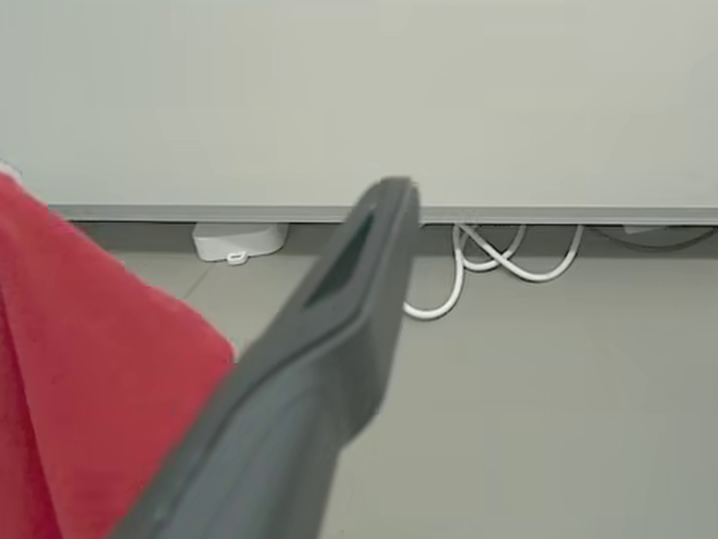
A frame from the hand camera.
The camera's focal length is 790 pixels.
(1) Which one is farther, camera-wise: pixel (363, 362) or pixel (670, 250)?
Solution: pixel (670, 250)
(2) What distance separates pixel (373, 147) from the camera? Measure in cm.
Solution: 76.9 cm
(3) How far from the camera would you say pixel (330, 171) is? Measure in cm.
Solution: 80.5 cm
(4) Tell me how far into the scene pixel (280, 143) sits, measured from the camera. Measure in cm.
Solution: 80.1 cm
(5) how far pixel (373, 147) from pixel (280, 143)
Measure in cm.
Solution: 9.3 cm
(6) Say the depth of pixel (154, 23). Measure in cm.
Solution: 75.3 cm
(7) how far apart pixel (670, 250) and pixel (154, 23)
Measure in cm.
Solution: 54.1 cm
